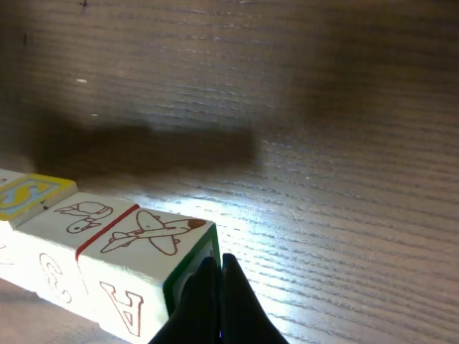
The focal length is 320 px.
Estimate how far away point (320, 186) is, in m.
0.14
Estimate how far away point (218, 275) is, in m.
0.08
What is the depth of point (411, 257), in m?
0.14
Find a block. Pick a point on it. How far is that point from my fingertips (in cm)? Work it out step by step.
Where the fingertips would meet: at (209, 282), depth ≈ 9.5 cm
Block: at (139, 263), depth ≈ 8.8 cm
Ahead = object depth − fingertip depth = 8.8 − 9.5 = -0.7 cm
Right of the fingertips ≈ -1.9 cm
Down from the fingertips ≈ -0.8 cm
Straight-line distance = √(ahead² + right² + down²) = √((-0.7)² + (-1.9)² + (-0.8)²) = 2.2 cm
